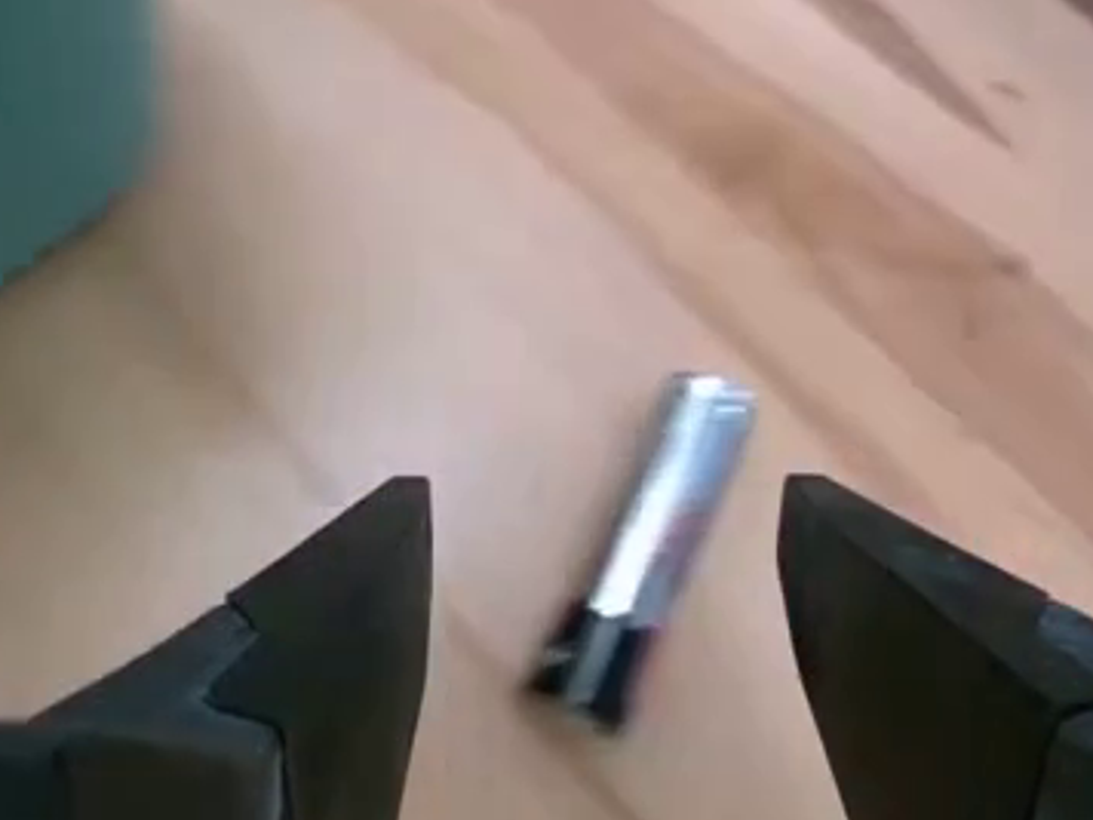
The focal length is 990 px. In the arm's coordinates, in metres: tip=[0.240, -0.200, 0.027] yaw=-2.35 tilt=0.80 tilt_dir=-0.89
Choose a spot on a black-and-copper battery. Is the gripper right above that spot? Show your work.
Black-and-copper battery: pixel (600, 643)
Going straight down, the gripper lands at: (560, 582)
Error right in the image ≈ 0.005 m
Error up in the image ≈ -0.008 m
Image right, in the arm's axes = (cos(yaw), sin(yaw)) = (cos(-2.35), sin(-2.35)) = (-0.703, -0.711)
Image up, in the arm's axes = (-sin(yaw), cos(yaw)) = (0.711, -0.703)
Move = error right × image right + error up × image up = 0.005 × (-0.703, -0.711) + (-0.008) × (0.711, -0.703) = (-0.009, 0.002) m
Target = tip + move = (0.240, -0.200) + (-0.009, 0.002) = (0.231, -0.198) m
Length of the move = √((-0.009)² + 0.002²) = 0.009 m
Lined up (within 0.02 m)? 0.009 < 0.02, so yes
